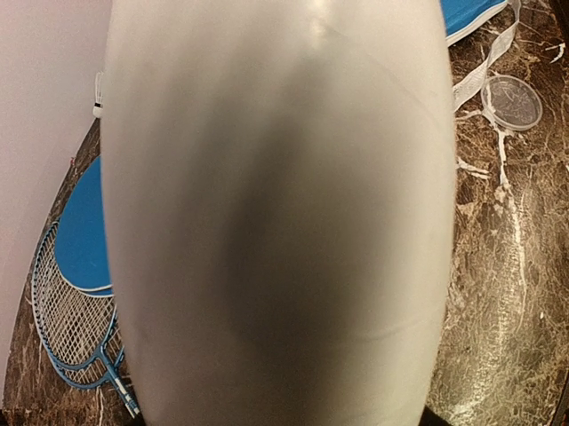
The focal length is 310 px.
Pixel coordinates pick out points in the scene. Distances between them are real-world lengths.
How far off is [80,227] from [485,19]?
0.54 meters

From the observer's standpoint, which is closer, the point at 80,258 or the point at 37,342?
the point at 80,258

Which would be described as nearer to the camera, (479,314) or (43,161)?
(479,314)

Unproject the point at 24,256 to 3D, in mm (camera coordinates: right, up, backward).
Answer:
(-466, -77, -426)

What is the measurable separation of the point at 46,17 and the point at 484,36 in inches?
26.08

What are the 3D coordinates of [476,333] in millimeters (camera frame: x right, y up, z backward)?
(146, -87, -179)

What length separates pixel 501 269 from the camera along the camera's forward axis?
7.31 inches

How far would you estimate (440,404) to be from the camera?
0.17 metres

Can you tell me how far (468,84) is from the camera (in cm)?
23.3

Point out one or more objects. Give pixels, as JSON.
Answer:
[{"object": "tube", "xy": [276, 213]}, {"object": "white shuttlecock", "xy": [98, 93]}]

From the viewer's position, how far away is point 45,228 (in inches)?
16.87

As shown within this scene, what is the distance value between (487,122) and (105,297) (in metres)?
0.44

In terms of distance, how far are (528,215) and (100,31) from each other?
70.3cm

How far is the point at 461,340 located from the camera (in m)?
0.18

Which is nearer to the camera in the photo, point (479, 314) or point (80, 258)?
point (479, 314)

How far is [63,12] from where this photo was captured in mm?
371

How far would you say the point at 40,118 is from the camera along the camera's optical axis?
1.331 ft

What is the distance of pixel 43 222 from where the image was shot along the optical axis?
454 millimetres
